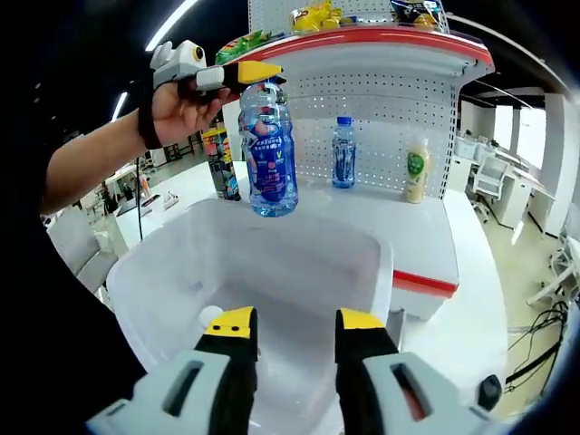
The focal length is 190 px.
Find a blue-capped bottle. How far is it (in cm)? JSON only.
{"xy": [265, 120], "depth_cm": 19.6}
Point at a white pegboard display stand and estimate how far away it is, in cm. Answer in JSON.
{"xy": [395, 79], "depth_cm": 37.6}
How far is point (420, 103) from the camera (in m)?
0.38
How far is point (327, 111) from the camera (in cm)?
53.7
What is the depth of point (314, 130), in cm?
59.7
